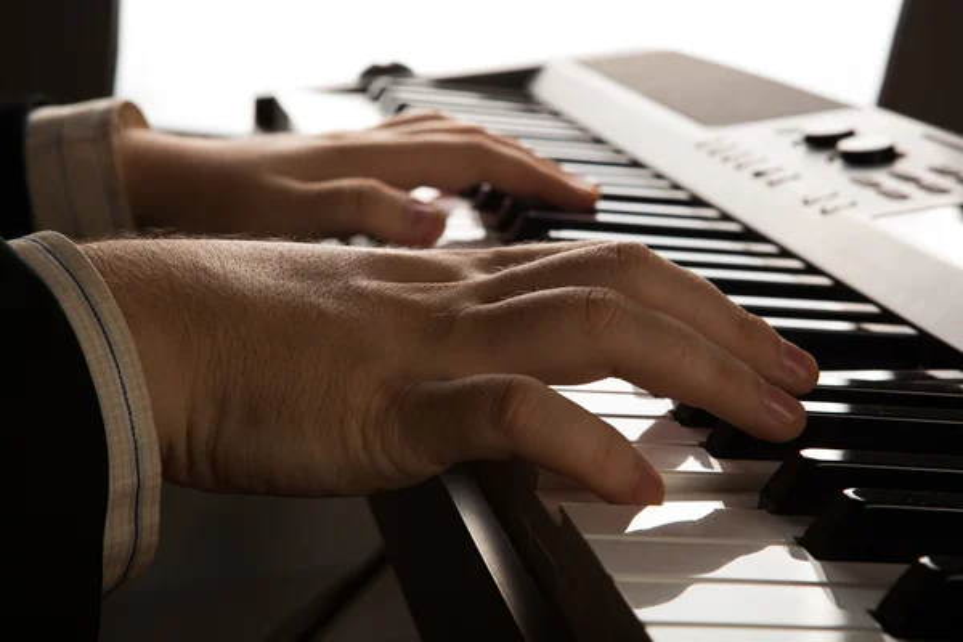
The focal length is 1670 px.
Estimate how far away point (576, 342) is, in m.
0.431
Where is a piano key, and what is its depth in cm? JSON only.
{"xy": [737, 564], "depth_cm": 37.4}
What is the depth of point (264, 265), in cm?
46.4
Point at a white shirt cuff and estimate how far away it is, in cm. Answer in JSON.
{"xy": [114, 402], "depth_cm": 40.5}
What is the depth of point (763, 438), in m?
0.426
